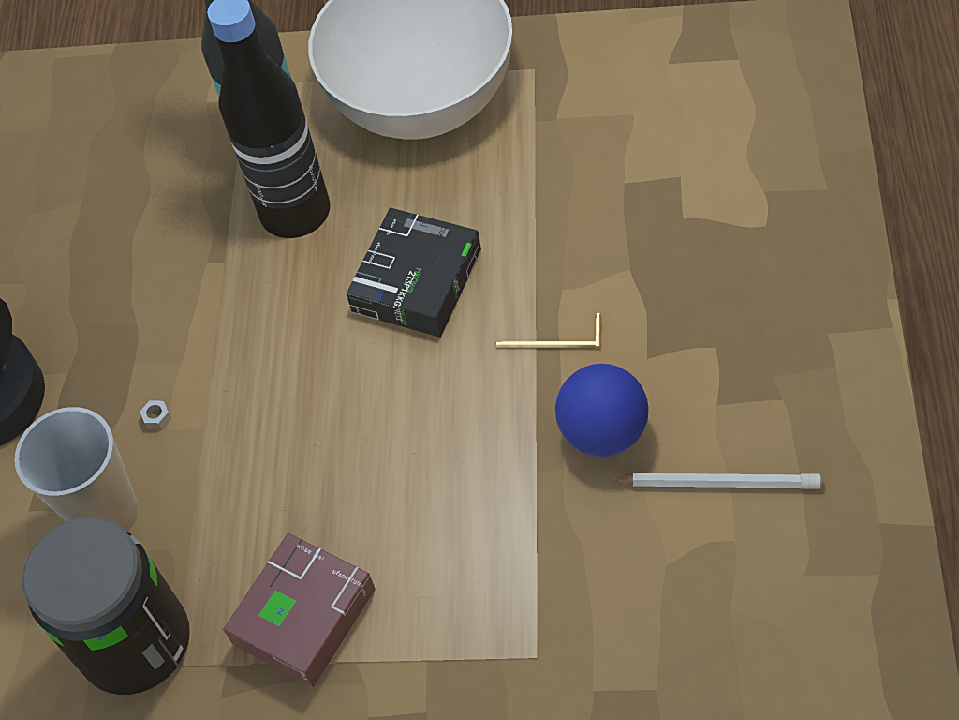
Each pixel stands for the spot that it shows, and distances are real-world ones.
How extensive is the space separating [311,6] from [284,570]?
1707 millimetres

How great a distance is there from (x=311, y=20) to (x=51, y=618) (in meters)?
1.779

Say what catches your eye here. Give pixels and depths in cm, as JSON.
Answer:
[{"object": "ball", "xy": [601, 410], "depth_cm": 109.8}, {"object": "jar", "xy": [106, 606], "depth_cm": 98.6}]

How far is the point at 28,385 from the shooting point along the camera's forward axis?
1195 millimetres

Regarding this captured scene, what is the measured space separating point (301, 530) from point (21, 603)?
0.683 feet

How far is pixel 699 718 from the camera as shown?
104.0 cm

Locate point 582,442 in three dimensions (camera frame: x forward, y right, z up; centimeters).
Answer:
(111.2, 7.3, -5.9)

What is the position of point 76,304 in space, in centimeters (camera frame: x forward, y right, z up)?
(127.0, -32.6, 4.5)

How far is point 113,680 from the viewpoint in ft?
3.471

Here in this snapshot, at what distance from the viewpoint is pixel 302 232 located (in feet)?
4.194

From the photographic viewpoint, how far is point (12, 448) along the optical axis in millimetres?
1204

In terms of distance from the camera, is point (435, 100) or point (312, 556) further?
point (435, 100)

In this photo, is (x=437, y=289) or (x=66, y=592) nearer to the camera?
(x=66, y=592)

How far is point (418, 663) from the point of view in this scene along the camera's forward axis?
1.080m

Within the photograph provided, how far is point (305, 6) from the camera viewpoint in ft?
8.622

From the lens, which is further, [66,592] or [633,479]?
[633,479]

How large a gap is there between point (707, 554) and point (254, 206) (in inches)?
18.89

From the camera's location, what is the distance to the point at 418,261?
48.14 inches
